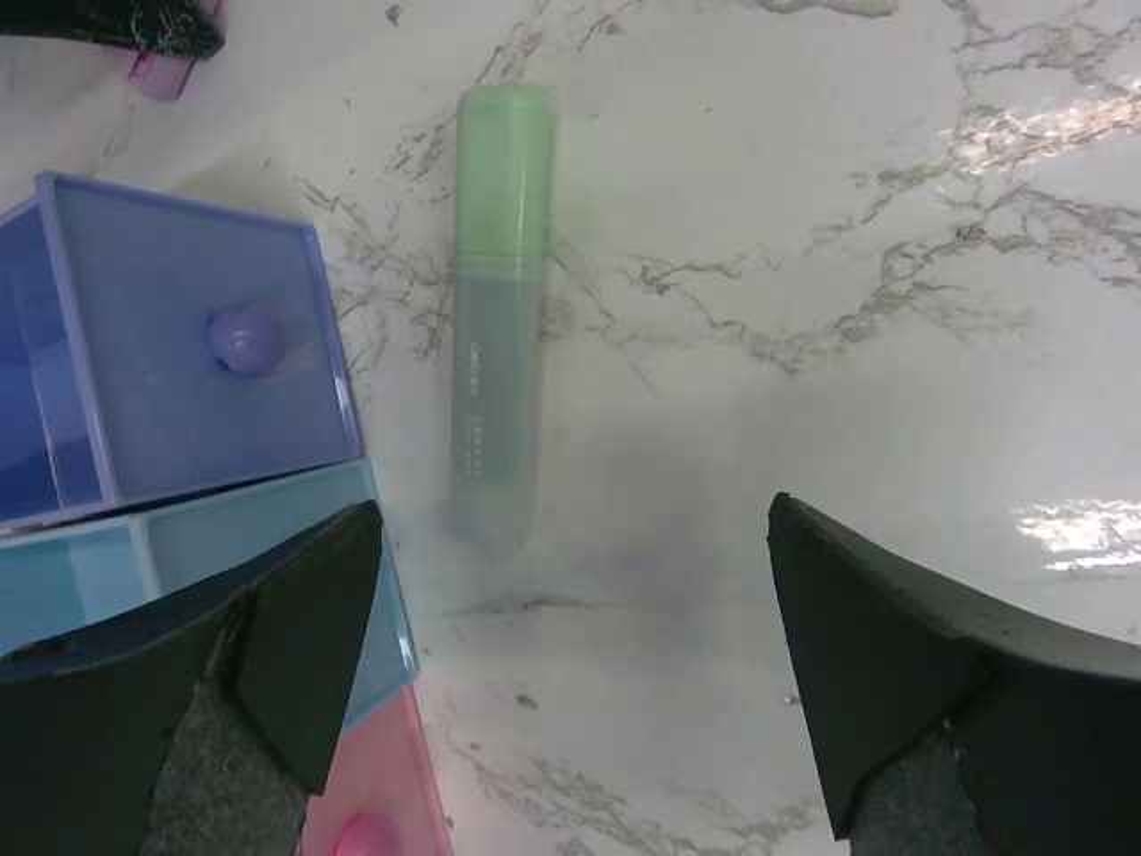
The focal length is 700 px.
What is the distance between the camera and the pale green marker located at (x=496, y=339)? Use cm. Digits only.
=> 17.8
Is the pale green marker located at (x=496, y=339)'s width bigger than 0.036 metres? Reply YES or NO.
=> NO.
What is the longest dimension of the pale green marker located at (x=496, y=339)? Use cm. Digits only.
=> 12.1
